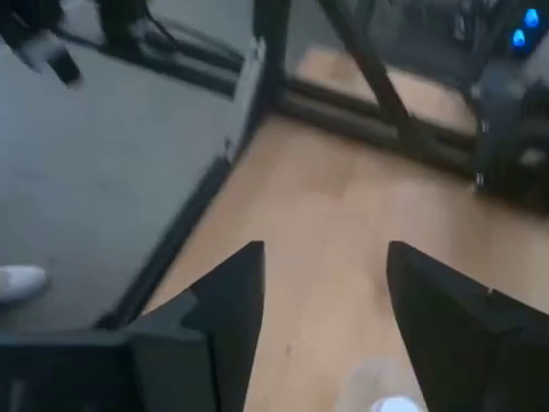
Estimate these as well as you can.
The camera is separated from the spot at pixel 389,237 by 43.5 cm.
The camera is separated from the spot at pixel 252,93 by 46.9 cm.
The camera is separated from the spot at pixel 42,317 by 111.8 cm.
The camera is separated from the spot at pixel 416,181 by 48.7 cm.
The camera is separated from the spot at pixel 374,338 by 36.9 cm.
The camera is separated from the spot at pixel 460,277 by 7.7 cm.
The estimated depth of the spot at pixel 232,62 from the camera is 57.4 cm.
